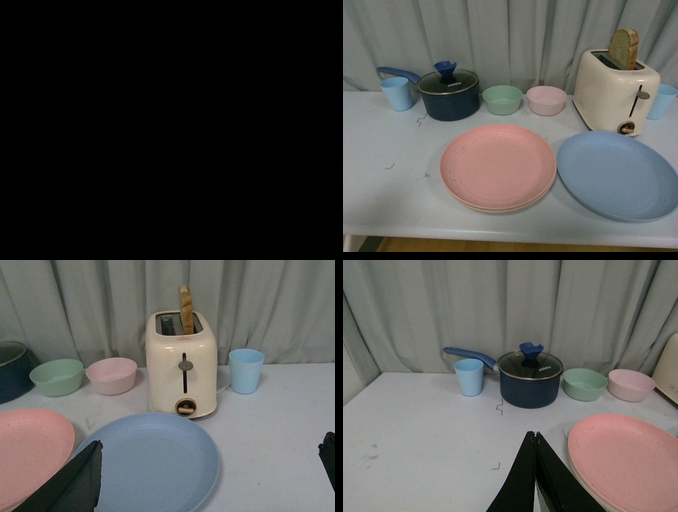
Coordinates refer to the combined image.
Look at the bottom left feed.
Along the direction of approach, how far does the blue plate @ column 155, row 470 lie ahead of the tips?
8.8 inches.

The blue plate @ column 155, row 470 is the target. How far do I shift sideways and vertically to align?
1.8 inches left; 10.5 inches down.

